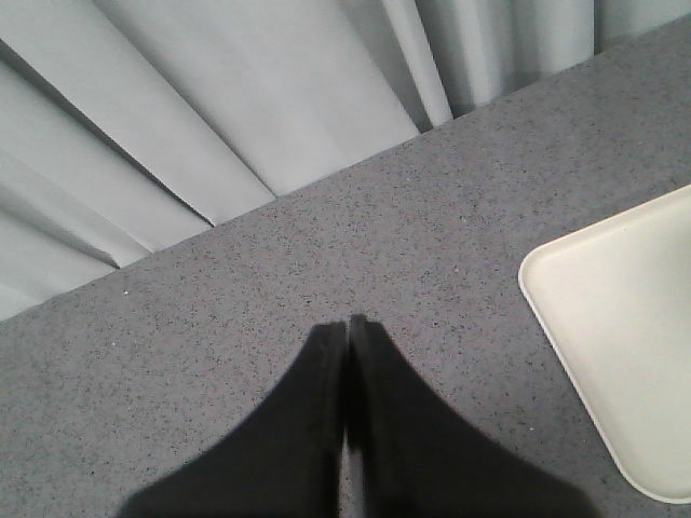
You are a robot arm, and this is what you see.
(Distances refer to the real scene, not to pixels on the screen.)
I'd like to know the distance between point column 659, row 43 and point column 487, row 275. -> 12.9 inches.
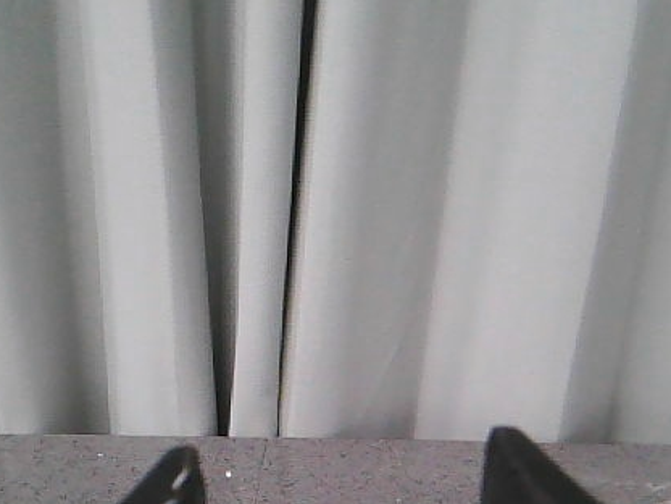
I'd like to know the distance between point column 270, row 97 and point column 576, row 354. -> 12.4 inches.
